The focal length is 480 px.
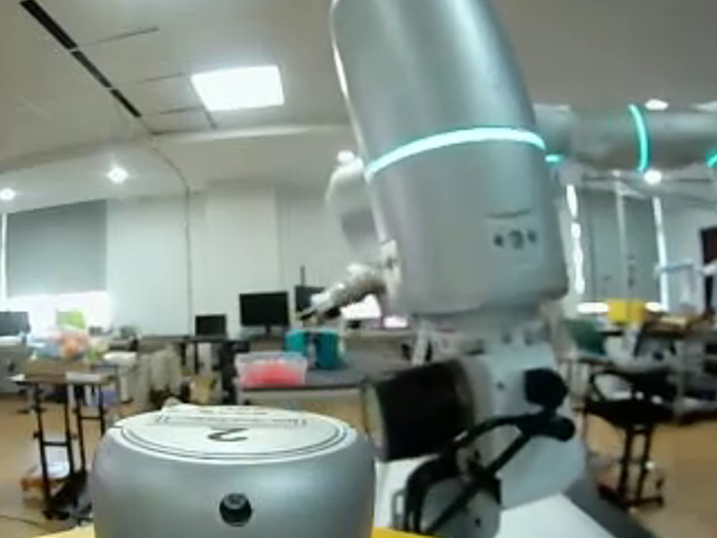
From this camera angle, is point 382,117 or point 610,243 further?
point 610,243

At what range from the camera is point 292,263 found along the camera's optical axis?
190.58 inches

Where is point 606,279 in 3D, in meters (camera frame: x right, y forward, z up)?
(2.575, 4.423, -0.024)

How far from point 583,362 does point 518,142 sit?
2.472 meters

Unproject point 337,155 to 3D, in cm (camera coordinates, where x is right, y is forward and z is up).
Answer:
(-18.0, 468.3, 113.3)

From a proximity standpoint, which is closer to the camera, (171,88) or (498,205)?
(498,205)

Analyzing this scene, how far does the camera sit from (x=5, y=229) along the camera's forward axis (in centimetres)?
448.8

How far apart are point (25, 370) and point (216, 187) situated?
3.354m

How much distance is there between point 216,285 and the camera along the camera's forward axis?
4710 millimetres

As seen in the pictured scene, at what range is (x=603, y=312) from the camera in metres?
4.561

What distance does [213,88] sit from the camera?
3115mm

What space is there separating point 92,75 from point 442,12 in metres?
3.166

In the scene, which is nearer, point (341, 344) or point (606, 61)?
point (341, 344)

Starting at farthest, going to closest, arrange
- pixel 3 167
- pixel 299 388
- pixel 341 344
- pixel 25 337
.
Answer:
pixel 25 337 → pixel 3 167 → pixel 341 344 → pixel 299 388

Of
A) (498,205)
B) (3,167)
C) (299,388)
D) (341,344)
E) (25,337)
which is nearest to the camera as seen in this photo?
(498,205)

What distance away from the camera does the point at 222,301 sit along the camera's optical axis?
4.699 m

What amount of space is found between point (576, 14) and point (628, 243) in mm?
2789

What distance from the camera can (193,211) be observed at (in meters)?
4.781

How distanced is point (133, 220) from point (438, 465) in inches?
202.35

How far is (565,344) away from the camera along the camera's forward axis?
2607 millimetres

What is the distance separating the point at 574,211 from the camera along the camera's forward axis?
14.836 ft

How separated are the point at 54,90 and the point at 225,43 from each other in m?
1.248

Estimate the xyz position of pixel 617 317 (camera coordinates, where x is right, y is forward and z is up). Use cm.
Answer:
(275.4, 444.6, -39.8)
